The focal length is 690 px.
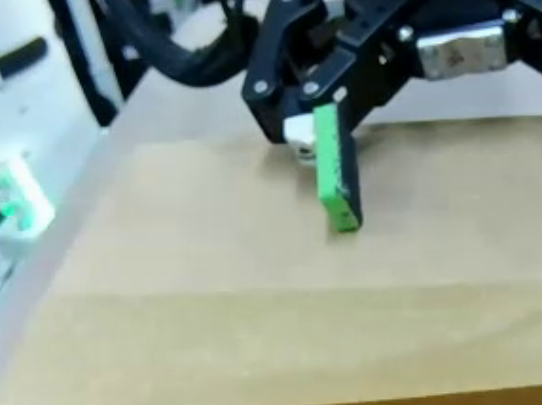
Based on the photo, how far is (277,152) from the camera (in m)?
0.264

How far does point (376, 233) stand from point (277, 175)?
5.3 cm

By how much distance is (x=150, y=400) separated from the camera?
0.179 meters

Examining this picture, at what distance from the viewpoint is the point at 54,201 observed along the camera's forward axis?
671 millimetres

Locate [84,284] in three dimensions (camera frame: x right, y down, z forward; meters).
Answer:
(-0.063, 0.026, 0.225)

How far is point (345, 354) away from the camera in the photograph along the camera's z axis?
176mm

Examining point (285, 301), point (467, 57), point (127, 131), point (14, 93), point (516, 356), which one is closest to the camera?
point (516, 356)

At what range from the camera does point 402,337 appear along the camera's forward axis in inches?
6.94

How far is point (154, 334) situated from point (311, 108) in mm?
90

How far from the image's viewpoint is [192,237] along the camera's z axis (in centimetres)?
23.2

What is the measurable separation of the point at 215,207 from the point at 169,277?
36 millimetres

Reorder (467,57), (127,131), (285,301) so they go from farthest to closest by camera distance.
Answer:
(127,131) → (467,57) → (285,301)

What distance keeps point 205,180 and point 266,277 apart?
6.4cm

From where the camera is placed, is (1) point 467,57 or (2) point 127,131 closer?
(1) point 467,57

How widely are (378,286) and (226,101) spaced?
1.225 feet

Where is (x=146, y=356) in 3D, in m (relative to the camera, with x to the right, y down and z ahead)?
(-0.036, 0.043, 0.193)

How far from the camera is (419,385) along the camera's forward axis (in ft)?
0.528

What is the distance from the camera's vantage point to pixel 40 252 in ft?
1.402

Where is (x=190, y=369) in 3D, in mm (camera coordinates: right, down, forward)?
(-23, 45, 185)

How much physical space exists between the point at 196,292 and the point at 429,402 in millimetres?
81

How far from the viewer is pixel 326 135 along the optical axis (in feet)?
0.708

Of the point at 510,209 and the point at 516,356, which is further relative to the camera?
the point at 510,209
